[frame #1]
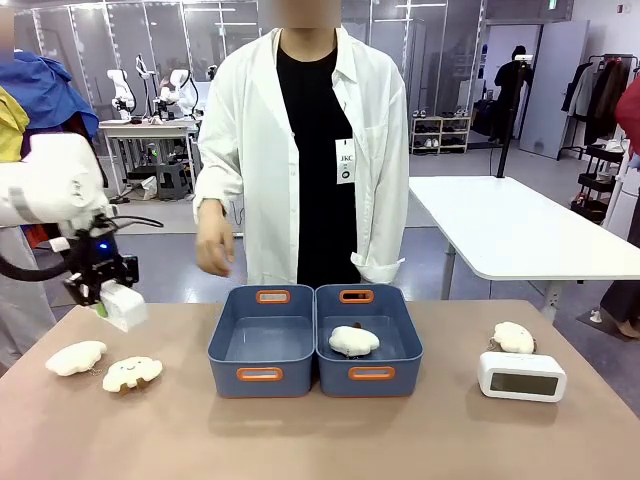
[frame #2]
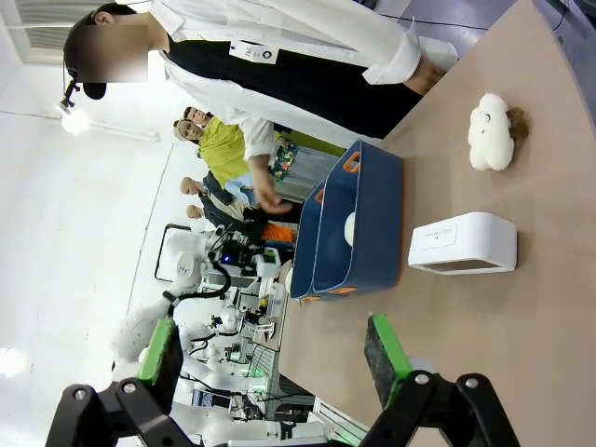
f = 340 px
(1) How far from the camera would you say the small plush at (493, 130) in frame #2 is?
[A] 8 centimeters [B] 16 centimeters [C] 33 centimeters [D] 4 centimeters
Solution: C
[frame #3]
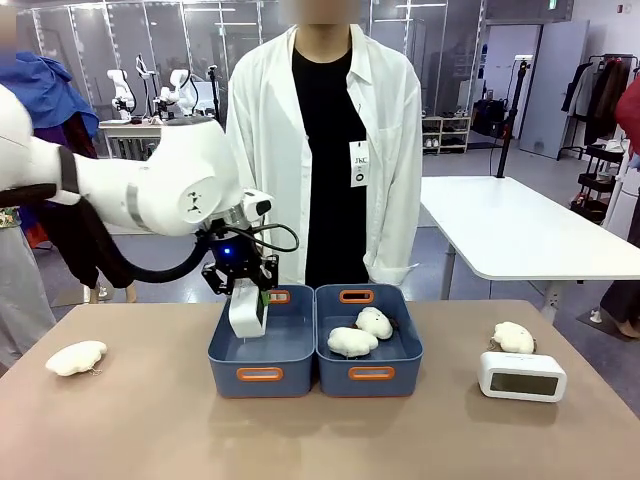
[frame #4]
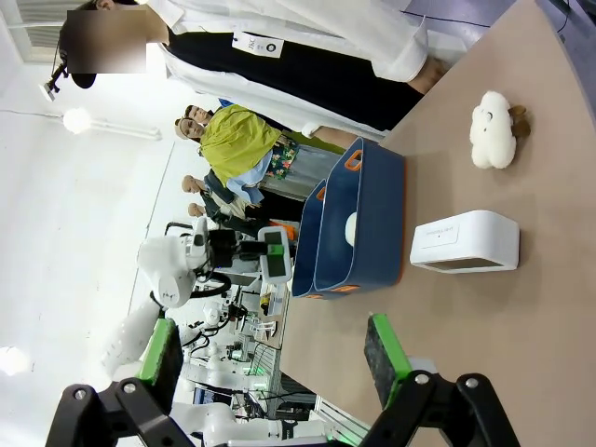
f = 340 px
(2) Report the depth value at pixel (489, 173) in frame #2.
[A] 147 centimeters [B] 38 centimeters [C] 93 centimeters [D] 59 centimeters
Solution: B
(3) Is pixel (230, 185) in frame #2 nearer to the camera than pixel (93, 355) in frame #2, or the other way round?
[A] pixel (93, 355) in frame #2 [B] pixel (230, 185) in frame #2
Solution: B
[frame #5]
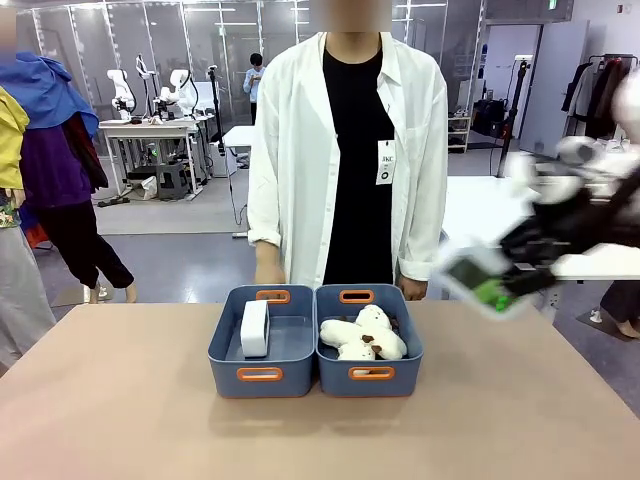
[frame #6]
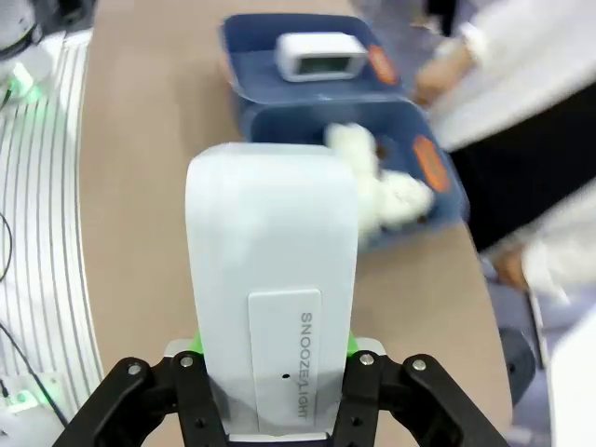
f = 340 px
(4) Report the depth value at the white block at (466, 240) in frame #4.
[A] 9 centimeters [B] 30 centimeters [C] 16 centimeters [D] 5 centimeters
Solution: B
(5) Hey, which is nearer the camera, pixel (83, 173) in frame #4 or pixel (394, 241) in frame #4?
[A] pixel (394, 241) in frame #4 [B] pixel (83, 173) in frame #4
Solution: A
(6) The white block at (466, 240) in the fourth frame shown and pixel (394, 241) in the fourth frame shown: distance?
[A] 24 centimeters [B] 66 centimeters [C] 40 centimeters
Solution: A
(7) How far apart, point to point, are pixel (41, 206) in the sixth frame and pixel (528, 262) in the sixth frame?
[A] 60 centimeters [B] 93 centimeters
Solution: B
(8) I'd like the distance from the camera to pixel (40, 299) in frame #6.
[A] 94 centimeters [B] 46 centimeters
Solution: B
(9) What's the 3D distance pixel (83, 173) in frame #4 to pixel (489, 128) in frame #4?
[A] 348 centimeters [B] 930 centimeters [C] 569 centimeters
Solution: C
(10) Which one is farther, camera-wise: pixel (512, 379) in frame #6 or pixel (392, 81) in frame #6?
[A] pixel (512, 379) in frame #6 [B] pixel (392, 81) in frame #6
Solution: A
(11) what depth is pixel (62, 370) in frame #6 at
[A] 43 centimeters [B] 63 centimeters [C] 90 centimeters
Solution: A
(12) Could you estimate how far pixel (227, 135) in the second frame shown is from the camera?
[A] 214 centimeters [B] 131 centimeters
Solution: A
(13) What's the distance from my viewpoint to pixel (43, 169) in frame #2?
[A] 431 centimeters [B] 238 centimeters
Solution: A
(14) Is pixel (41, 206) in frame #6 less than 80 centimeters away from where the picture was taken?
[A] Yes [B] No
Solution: A
